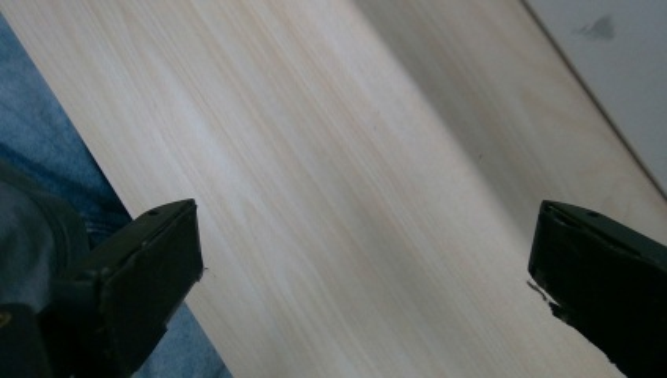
What distance is the spot at pixel <471, 44> from the camera at?
About 208mm

Give the 3D distance separating the spot at pixel <439, 356> and the spot at pixel <453, 35>.
About 194mm

How far from the camera would you say the spot at pixel <439, 334> is?
About 203mm

Tell me if the spot at pixel <156, 200> is beyond 150mm from the camera. Reply YES or NO.
YES

